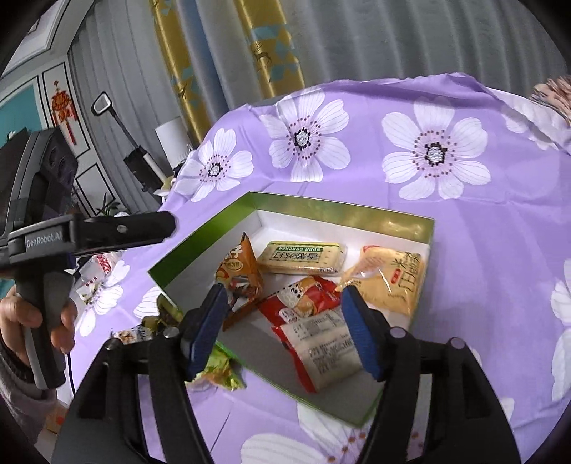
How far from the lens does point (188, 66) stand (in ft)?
2.716

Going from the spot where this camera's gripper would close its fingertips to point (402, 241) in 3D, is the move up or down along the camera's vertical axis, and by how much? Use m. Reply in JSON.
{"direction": "up", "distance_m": 0.028}

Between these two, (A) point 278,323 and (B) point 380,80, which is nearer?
(A) point 278,323

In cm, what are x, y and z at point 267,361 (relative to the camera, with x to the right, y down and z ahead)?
(-1.9, 12.2, 18.4)

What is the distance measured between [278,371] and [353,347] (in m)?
0.072

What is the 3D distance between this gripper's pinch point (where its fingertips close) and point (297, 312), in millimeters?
90

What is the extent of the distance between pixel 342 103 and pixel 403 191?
0.229m

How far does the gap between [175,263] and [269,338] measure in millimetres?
153

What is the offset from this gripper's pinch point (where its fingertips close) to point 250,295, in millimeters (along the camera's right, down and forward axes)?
(-36, 24, 77)

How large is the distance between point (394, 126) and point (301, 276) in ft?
1.144

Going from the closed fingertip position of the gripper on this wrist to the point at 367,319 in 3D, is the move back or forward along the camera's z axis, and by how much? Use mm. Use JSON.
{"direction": "back", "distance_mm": 47}

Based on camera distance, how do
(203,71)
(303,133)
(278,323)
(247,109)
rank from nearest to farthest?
(278,323)
(303,133)
(247,109)
(203,71)

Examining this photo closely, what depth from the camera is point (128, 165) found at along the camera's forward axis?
1.025m

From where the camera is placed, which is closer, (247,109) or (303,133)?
(303,133)

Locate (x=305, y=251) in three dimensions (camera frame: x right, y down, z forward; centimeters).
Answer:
(2.3, 2.2, 27.0)

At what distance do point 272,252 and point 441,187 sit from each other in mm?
315

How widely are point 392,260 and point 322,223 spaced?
0.108 meters

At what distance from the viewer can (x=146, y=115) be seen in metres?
1.095

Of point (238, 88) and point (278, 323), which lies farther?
point (238, 88)

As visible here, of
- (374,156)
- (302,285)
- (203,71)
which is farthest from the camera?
(203,71)

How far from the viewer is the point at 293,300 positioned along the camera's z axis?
0.219 meters

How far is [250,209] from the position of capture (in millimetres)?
344

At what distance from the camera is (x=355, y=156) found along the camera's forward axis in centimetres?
43.5

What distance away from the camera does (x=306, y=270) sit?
24.5 centimetres

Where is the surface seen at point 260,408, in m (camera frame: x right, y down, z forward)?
(-0.024, 0.158, 0.150)

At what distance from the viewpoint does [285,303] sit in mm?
219

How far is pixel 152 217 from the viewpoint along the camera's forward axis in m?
0.119
